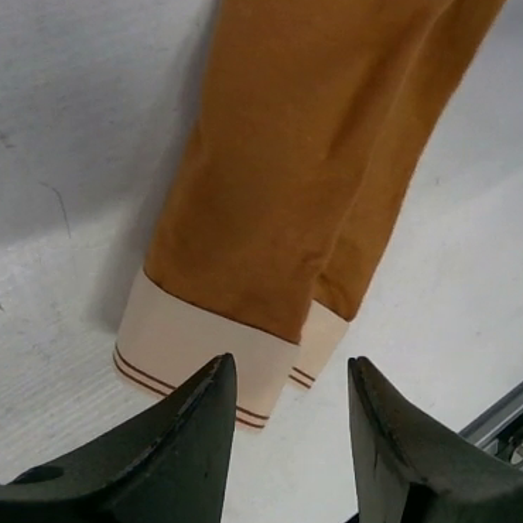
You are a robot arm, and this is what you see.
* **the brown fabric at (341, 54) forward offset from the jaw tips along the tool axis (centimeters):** 9
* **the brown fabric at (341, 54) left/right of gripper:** right
